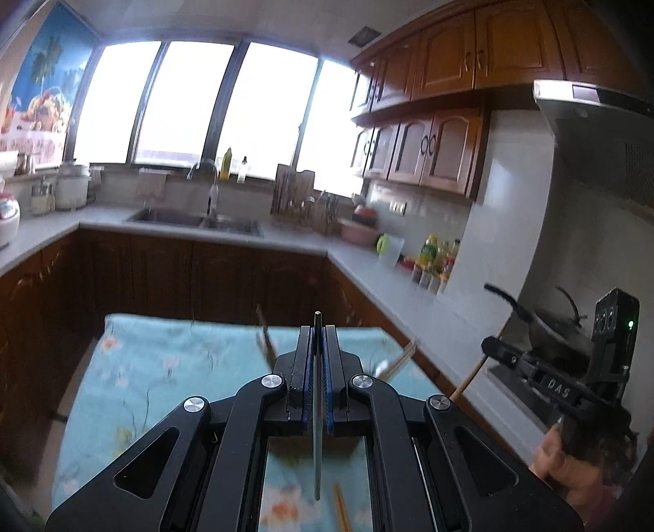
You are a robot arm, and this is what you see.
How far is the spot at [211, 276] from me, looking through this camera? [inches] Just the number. 48.7
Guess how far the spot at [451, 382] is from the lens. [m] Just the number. 0.528
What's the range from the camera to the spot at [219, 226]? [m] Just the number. 1.388
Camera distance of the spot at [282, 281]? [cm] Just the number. 136.9
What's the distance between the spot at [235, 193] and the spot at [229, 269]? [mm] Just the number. 665
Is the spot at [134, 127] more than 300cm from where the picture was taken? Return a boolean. False
